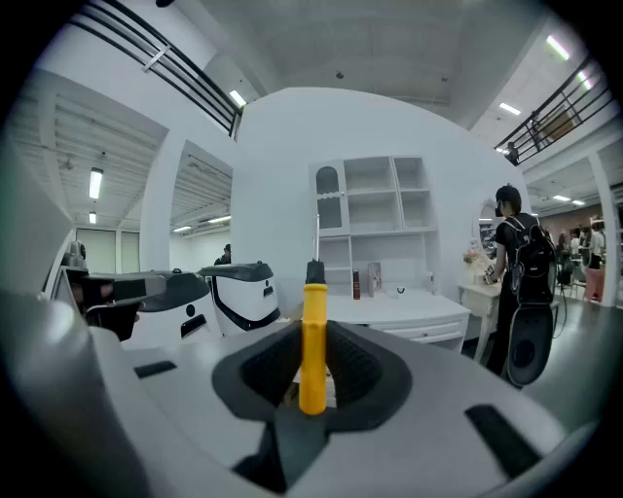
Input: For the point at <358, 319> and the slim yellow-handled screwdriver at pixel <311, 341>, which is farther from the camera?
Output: The point at <358, 319> is more distant.
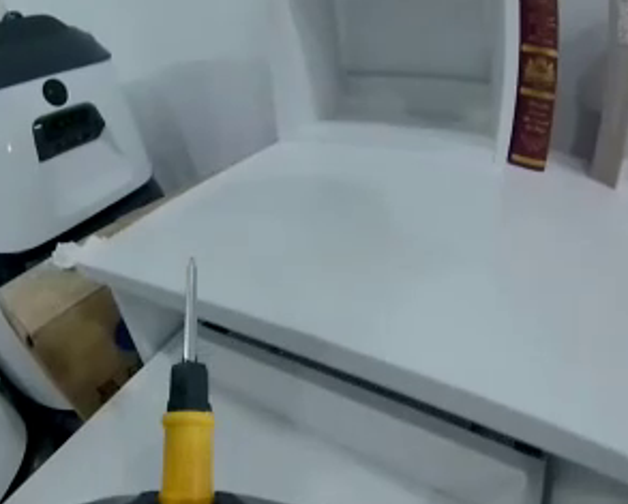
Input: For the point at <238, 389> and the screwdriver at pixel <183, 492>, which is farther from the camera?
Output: The point at <238, 389> is more distant.
